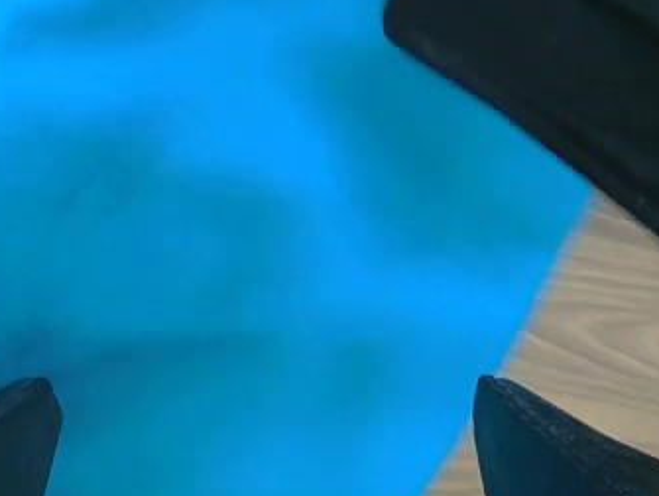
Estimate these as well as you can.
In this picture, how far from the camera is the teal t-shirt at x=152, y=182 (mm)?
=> 184 mm
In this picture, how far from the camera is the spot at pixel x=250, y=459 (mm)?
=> 212 mm
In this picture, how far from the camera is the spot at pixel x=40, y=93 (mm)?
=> 167 mm
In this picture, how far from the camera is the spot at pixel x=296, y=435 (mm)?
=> 218 mm
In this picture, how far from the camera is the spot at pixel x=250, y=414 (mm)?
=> 210 mm
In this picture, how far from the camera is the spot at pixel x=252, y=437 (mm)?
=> 212 mm
